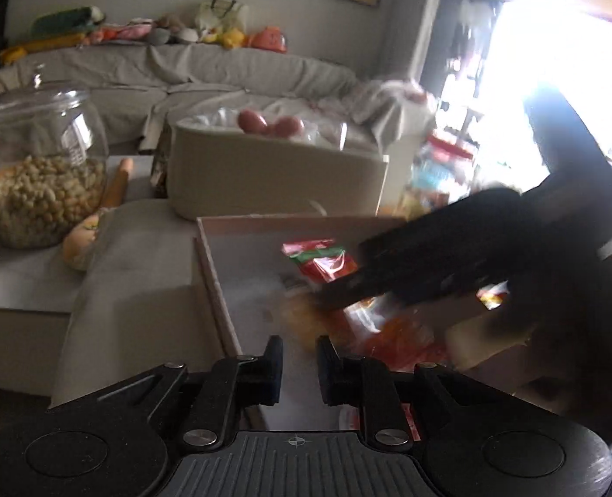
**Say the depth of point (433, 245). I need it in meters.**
Roughly 0.128 m from the viewpoint.

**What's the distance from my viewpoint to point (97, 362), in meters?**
It's roughly 0.184 m from the lens.

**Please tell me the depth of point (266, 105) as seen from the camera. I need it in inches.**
About 57.3 in.

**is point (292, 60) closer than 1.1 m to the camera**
No.

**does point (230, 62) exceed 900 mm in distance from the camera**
Yes.

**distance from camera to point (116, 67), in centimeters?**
About 144.2 cm from the camera.

